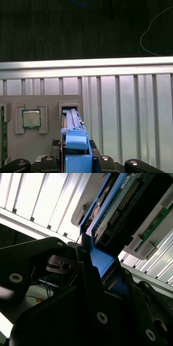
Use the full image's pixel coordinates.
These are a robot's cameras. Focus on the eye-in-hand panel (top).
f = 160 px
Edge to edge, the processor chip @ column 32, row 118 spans 0.037 meters.
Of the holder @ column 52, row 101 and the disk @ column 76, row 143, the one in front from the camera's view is the disk.
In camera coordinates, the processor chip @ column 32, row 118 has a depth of 0.311 meters.
